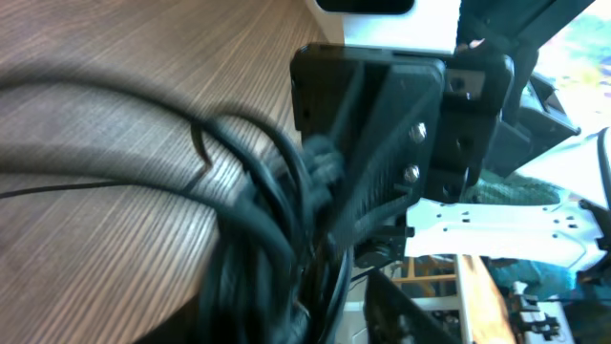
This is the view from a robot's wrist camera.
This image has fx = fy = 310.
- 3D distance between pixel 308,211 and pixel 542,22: 185 mm
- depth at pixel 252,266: 75 mm
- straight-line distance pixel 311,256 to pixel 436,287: 2650 mm
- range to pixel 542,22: 174 mm
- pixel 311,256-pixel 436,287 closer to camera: pixel 311,256
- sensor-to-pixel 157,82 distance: 338 mm
